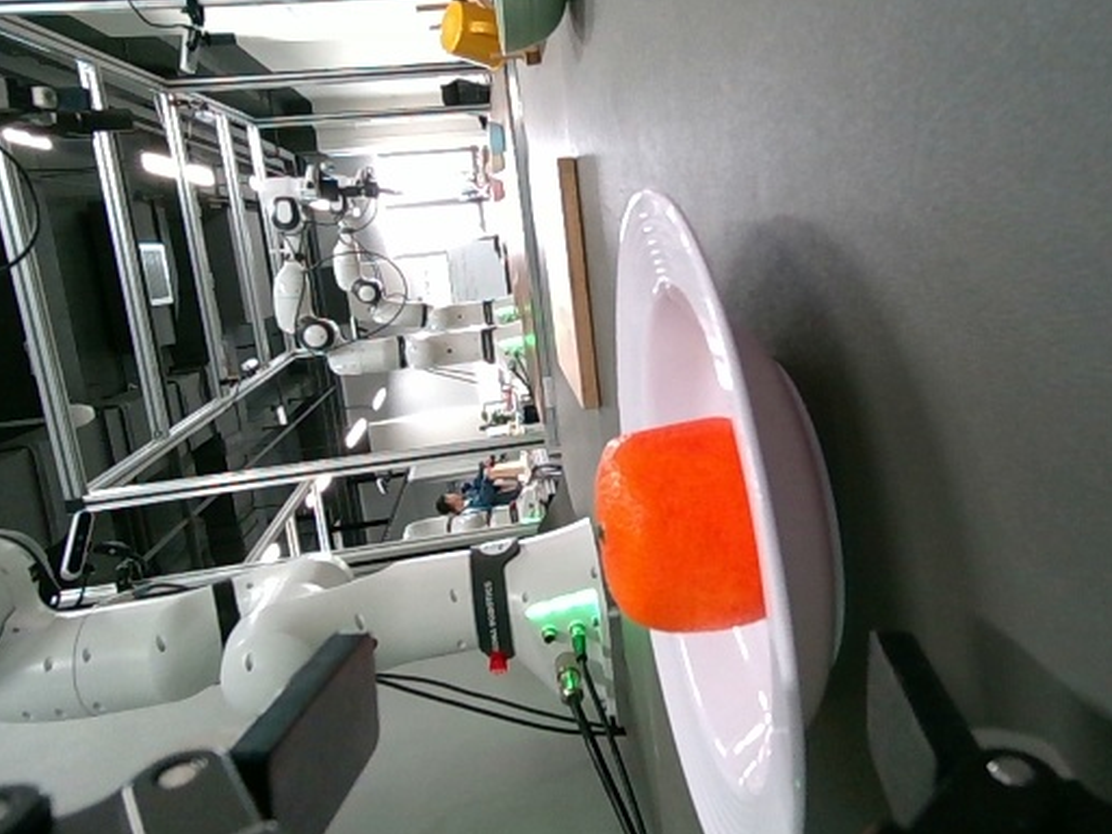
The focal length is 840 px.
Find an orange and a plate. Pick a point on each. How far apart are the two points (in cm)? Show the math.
Orange: at (681, 525), depth ≈ 23.4 cm
Plate: at (709, 306), depth ≈ 19.2 cm
Gap in the image plane ≈ 5.8 cm
Depth gap = 23.4 − 19.2 = 4.2 cm
Distance = √(gap in the image plane² + depth gap²) = √(5.8² + 4.2²) = 7.2 cm
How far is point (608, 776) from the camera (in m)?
0.832
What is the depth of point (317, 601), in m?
0.832
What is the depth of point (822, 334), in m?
0.225
